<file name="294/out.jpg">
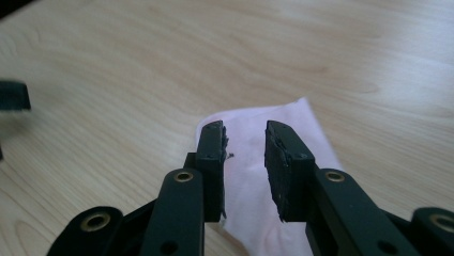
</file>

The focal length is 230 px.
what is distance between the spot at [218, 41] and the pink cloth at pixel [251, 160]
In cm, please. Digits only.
13.1
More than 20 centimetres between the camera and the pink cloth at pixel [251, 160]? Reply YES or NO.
NO.
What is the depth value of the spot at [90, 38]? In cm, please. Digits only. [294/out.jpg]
25.3
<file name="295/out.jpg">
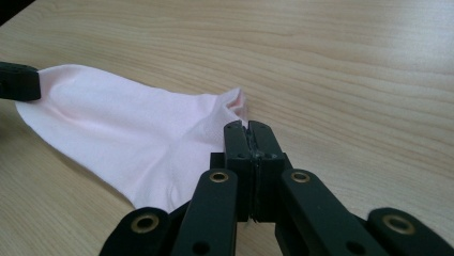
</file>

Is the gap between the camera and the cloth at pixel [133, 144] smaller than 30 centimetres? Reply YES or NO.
YES.
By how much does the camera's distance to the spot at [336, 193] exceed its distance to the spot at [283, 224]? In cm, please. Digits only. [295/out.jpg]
4.6
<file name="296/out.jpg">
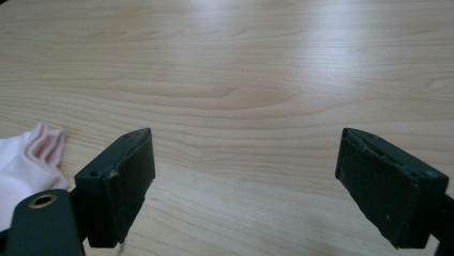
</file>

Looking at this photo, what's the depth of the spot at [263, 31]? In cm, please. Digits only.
25.6
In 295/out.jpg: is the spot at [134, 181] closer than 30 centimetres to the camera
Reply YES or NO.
YES.
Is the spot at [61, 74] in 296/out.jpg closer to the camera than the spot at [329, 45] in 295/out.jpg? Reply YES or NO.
NO.
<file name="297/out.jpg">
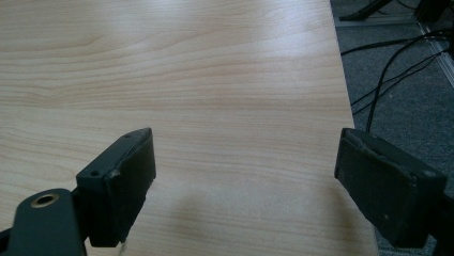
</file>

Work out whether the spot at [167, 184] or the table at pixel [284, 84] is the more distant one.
table at pixel [284, 84]
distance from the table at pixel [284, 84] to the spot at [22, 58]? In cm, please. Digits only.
24.1
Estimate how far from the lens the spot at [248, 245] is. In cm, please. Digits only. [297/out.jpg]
10.2
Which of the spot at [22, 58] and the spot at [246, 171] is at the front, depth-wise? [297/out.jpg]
spot at [246, 171]
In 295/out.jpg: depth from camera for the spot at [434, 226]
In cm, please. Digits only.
10.3
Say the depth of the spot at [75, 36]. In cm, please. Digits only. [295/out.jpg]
29.1
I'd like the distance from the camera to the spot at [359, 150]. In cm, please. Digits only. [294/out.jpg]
15.3
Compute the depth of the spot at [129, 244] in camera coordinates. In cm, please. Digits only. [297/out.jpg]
10.9
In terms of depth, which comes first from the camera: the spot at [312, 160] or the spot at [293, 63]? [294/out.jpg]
spot at [312, 160]
